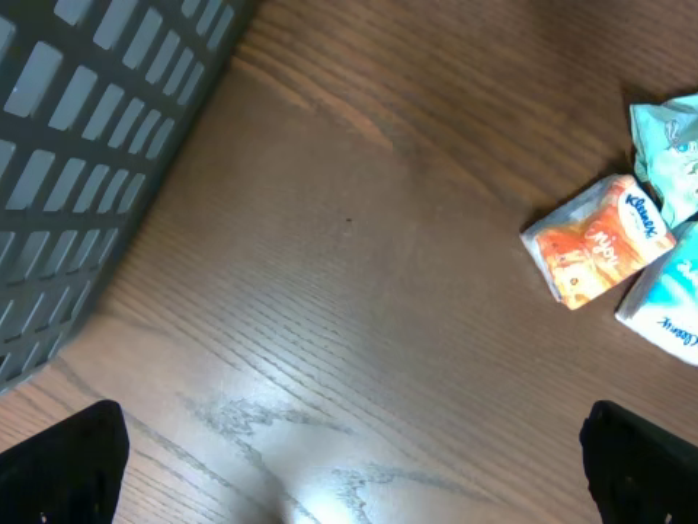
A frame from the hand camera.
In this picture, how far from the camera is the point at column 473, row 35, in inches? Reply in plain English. Close to 12.1 inches.
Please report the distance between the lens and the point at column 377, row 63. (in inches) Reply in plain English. 12.2 inches, roughly.
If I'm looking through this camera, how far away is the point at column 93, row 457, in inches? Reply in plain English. 3.3 inches from the camera.
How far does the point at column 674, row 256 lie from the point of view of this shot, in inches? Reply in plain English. I'd say 10.9 inches.
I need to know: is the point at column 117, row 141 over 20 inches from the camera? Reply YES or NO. NO.
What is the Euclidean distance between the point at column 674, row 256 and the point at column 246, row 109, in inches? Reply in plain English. 11.1 inches
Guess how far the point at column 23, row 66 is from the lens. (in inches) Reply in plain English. About 5.9 inches.
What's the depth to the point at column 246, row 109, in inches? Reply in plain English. 12.5 inches or so.
